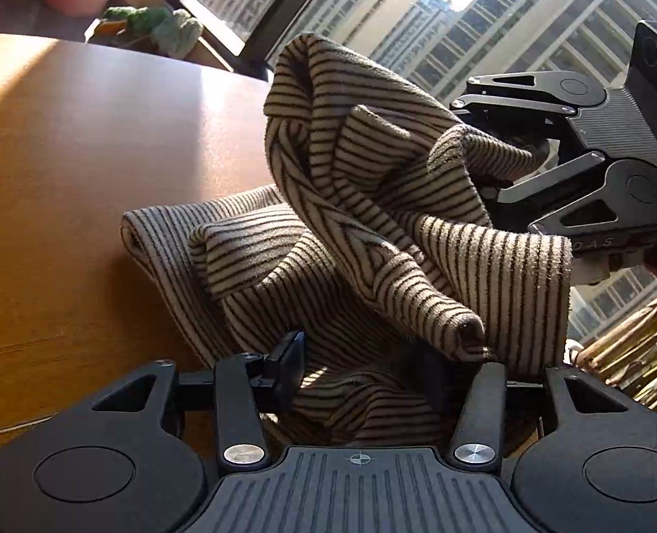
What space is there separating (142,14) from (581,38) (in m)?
1.521

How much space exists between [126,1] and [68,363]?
78.06 inches

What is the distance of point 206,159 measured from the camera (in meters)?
0.228

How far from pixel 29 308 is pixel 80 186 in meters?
0.070

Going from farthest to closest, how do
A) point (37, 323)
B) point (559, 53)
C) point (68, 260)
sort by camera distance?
point (559, 53)
point (68, 260)
point (37, 323)

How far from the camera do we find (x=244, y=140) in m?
0.270

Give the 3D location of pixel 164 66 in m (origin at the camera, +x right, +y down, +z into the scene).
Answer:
(-0.137, -0.159, 0.267)

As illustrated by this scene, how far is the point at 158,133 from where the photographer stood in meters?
0.213

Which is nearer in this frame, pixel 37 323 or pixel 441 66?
pixel 37 323

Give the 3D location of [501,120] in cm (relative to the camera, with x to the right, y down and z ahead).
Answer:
(9.1, -7.7, 18.2)

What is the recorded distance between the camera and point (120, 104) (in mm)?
205

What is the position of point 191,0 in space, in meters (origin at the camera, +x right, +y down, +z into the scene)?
(-0.613, -1.122, 1.307)

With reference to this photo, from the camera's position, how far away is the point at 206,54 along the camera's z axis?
3.953 ft

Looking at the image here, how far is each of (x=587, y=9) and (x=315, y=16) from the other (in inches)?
33.86

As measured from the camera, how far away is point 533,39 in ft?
2.701

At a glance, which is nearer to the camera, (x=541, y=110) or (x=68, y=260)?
(x=68, y=260)

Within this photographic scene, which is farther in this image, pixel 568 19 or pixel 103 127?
pixel 568 19

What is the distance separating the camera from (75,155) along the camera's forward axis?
16.1cm

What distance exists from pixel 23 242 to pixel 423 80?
1.117m

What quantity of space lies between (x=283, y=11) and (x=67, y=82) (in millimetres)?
1166

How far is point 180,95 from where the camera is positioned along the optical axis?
25.5 cm

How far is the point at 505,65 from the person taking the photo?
88.9 cm

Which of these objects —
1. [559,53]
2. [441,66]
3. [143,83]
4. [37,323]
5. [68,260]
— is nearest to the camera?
[37,323]
